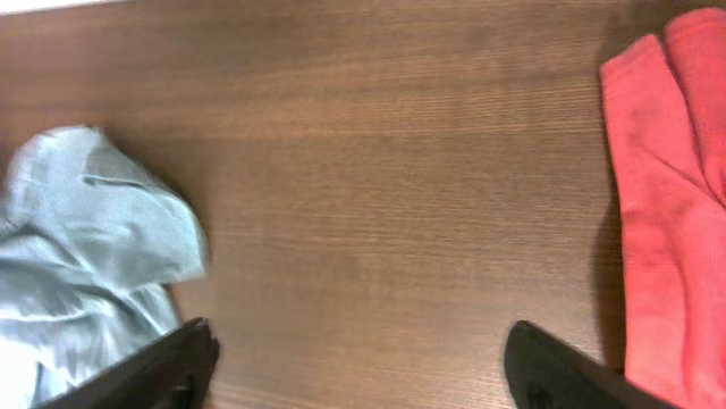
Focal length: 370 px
**Question:** Relative move from jaws to the orange-red cloth garment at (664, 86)?
[A] right: 0.20 metres, down: 0.04 metres, forward: 0.19 metres [B] left: 0.20 metres, down: 0.04 metres, forward: 0.19 metres [C] right: 0.20 metres, up: 0.04 metres, forward: 0.19 metres [D] left: 0.20 metres, up: 0.04 metres, forward: 0.19 metres
**Answer:** C

